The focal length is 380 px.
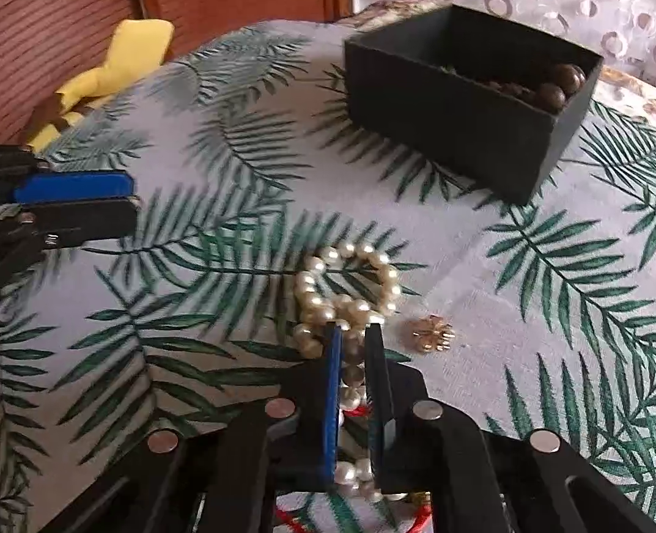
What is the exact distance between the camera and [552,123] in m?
0.129

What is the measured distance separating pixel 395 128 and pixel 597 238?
12.8 centimetres

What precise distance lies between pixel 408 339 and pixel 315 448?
7.6 centimetres

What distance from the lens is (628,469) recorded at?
9.2cm

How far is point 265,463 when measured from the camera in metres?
0.066

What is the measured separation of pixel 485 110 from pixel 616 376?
0.431 ft

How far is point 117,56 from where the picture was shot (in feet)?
1.550

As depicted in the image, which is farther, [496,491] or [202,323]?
[202,323]

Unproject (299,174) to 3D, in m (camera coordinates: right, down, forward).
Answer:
(-0.016, -0.051, 0.205)

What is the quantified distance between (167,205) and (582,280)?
0.725 feet

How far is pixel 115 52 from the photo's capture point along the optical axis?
46.6 centimetres

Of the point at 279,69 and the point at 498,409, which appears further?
the point at 279,69

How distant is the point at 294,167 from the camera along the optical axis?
20.8 cm

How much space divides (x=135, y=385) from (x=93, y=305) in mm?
55

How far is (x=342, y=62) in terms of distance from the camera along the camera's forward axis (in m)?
0.292

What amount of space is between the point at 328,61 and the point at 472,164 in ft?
0.613

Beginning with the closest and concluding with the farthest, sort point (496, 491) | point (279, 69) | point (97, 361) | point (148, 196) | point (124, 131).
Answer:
point (496, 491), point (97, 361), point (148, 196), point (124, 131), point (279, 69)

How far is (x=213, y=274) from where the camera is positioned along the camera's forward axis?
16.9 centimetres

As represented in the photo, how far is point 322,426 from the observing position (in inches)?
3.10

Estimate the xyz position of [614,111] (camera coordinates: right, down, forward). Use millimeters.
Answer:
(235, -125, 224)

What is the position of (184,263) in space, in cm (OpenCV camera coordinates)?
(-7.0, -0.1, 17.5)

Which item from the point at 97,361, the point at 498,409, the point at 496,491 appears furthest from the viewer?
the point at 97,361

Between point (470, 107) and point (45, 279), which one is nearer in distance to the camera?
point (470, 107)
